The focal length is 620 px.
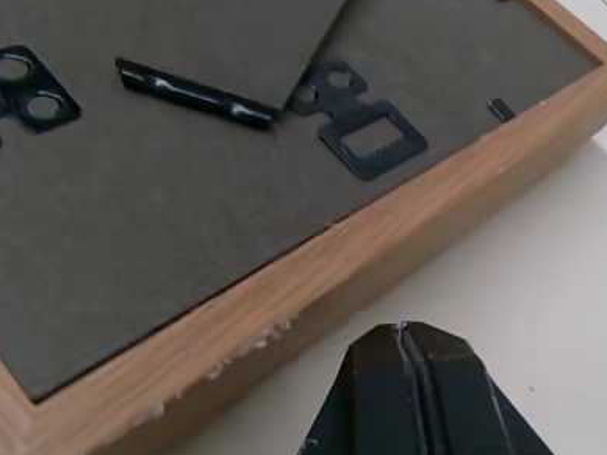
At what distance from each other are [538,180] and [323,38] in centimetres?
7.5

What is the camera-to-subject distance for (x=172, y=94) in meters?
0.124

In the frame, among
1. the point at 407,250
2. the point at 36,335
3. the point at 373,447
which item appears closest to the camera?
the point at 373,447

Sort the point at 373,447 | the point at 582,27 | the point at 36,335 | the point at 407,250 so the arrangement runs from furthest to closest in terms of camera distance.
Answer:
the point at 582,27 > the point at 407,250 > the point at 36,335 > the point at 373,447

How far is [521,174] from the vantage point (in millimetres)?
150

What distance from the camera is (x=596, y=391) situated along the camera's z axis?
5.25 inches

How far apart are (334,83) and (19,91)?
0.203 ft

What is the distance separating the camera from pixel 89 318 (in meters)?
0.095

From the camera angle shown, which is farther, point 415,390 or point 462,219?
point 462,219

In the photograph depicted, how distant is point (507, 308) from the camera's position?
143 millimetres

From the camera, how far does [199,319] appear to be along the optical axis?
99mm

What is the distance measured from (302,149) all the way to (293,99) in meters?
0.014

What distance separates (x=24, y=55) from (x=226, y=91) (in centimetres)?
3.8

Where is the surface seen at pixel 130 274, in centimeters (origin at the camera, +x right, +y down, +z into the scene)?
(-2.8, 0.8, 10.0)

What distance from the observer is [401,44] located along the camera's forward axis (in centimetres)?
15.1

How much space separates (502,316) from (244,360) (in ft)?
0.228

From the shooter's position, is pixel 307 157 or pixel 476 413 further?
pixel 307 157

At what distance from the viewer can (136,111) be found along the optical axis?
0.121 meters

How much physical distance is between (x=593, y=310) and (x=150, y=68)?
11.7cm

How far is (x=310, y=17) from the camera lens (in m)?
0.142

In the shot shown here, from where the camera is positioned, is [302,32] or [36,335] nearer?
[36,335]

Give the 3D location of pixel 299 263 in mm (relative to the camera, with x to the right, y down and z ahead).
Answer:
(-1, 6, 109)

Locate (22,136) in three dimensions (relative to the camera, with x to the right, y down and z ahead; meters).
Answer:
(-0.049, -0.016, 0.112)
